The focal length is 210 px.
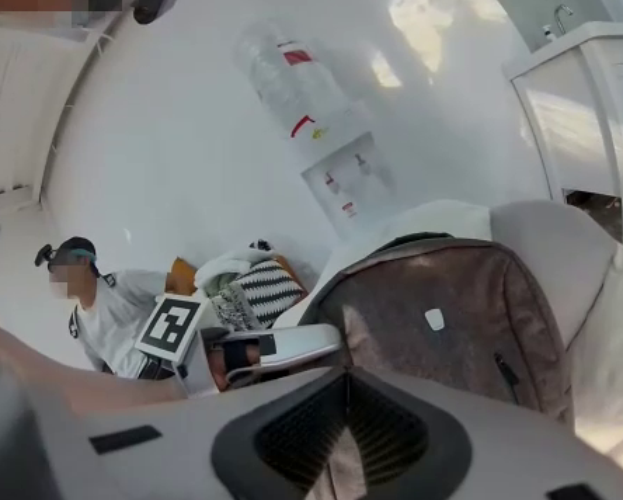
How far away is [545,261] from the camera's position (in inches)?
9.35

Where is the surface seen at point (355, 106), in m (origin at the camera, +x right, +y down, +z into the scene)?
(0.113, -0.418, 0.540)

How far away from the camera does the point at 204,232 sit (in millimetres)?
1175

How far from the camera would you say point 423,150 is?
2.576ft

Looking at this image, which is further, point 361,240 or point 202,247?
point 202,247

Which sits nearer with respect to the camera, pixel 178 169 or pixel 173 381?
pixel 173 381

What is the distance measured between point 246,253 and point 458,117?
1.094 m

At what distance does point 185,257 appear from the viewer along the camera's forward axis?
1.270 m

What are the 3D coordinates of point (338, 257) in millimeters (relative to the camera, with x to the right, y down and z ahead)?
(71, 20, 551)

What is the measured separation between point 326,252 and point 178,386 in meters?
0.919

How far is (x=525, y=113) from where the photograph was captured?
0.577 metres

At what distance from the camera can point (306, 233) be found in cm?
103.6

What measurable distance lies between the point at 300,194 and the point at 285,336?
2.856 feet

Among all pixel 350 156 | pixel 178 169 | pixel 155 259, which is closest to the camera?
pixel 350 156

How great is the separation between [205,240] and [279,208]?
0.504 m

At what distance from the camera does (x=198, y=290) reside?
92.4 cm

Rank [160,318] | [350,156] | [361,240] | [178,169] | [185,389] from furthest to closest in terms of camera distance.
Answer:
[178,169] > [350,156] > [361,240] > [160,318] > [185,389]

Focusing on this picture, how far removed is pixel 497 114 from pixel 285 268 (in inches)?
48.78

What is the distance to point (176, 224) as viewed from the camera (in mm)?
1207

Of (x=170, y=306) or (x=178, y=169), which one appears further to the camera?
(x=178, y=169)

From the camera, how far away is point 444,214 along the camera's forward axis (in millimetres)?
420

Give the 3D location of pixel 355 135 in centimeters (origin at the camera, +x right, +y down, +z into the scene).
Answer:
(11.8, -33.2, 56.3)

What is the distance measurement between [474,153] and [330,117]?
67.9 centimetres
